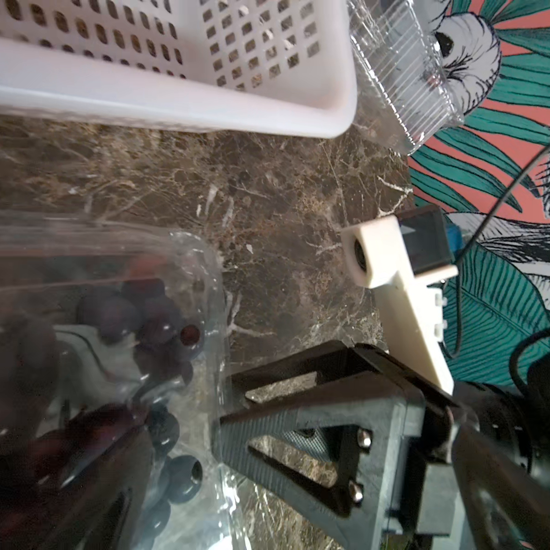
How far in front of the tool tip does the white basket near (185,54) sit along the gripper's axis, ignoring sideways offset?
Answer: 19 cm
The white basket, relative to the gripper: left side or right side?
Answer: Left
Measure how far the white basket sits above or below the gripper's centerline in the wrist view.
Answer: Up: 11 cm
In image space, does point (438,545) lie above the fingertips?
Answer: No
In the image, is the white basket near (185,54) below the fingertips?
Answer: No
